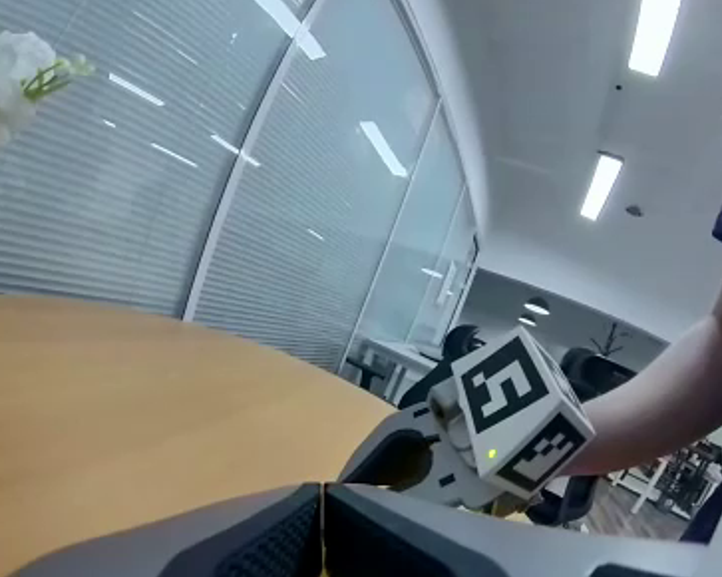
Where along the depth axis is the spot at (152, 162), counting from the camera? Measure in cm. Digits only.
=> 61.0
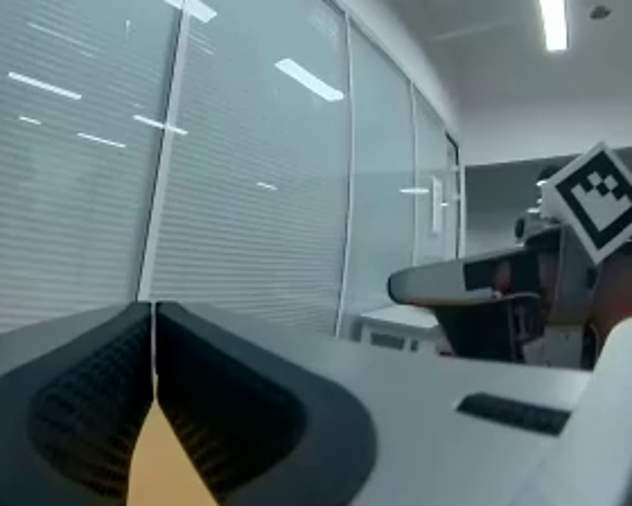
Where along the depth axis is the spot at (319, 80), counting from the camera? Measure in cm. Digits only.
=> 144.4
